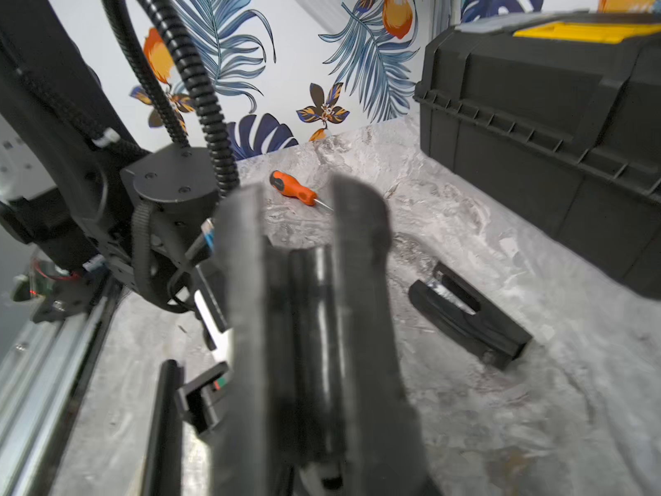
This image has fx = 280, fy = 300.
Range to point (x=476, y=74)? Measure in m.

Approx. 0.358 meters.

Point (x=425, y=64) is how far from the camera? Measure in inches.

Approx. 17.4 inches.

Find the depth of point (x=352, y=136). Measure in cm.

Approx. 65.7 centimeters.

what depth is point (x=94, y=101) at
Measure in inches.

Approx. 7.3 inches.

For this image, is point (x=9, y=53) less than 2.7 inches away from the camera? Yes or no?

No.

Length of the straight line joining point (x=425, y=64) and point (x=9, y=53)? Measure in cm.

Approx. 47.5 centimeters.

